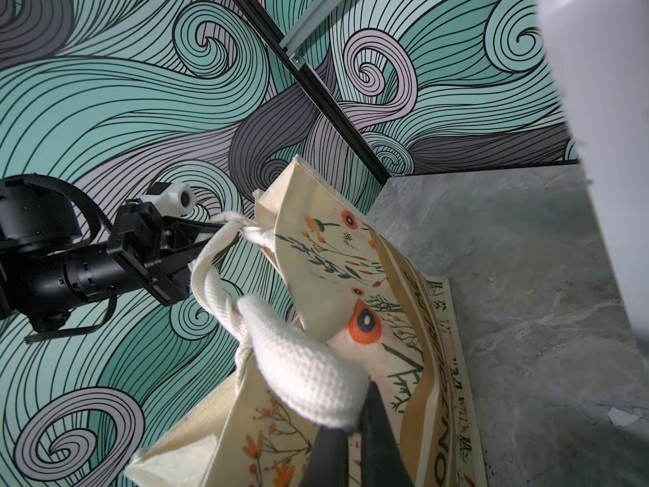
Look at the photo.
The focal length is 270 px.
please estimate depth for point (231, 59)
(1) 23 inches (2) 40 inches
1
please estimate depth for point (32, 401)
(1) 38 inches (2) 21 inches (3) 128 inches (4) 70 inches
2
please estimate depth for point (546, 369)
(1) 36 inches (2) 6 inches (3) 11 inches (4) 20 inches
3
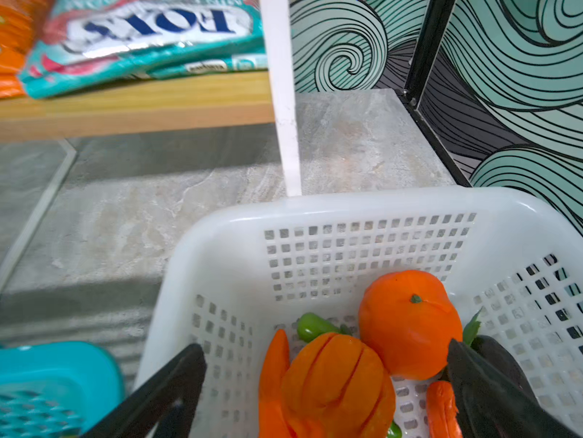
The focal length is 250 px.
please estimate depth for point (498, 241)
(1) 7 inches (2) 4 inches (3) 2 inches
1
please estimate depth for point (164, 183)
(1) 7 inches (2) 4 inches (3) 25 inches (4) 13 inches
4
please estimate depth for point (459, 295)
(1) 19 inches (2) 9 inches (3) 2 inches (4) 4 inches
2
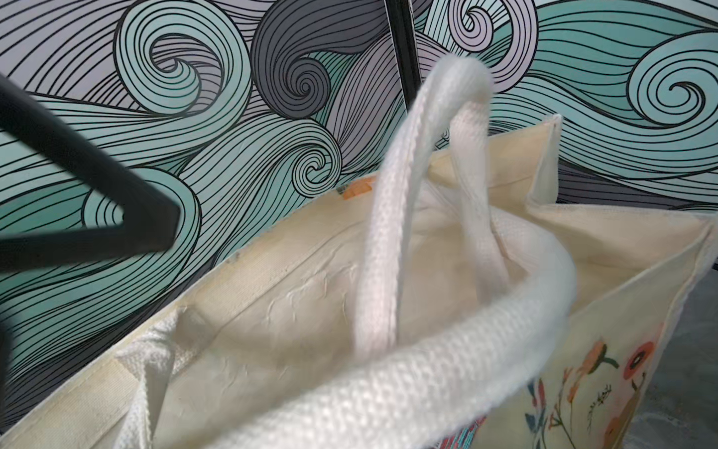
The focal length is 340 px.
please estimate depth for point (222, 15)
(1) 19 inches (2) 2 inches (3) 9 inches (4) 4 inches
1
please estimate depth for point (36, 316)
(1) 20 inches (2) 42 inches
1
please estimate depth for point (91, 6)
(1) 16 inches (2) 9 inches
1
